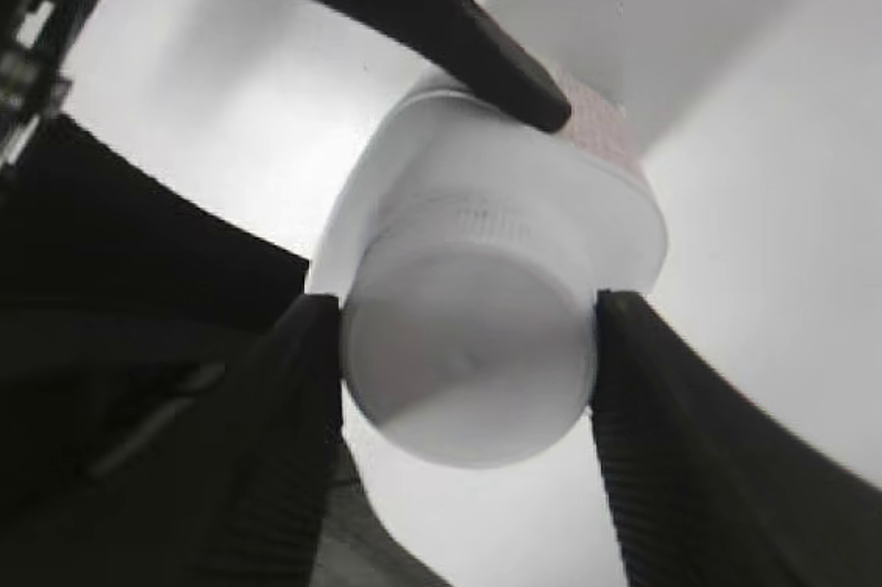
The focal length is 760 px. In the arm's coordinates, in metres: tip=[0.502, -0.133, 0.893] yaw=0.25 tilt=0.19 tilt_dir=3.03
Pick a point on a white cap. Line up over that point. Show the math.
White cap: at (462, 391)
Going straight down, the gripper lands at: (471, 351)
Offset right in the picture ≈ 0.000 m
Offset up in the picture ≈ -0.001 m
Picture right, in the arm's axes = (cos(yaw), sin(yaw)) = (cos(0.25), sin(0.25)) = (0.969, 0.247)
Picture up, in the arm's axes = (-sin(yaw), cos(yaw)) = (-0.247, 0.969)
Move = offset right × picture right + offset up × picture up = 0.000 × (0.969, 0.247) + (-0.001) × (-0.247, 0.969) = (0.000, -0.001) m
Target = tip + move = (0.502, -0.133) + (0.000, -0.001) = (0.502, -0.134) m
Length of the move = √(0.000² + (-0.001)²) = 0.001 m
Lined up before moving (within 0.02 m)? 0.001 < 0.02, so yes
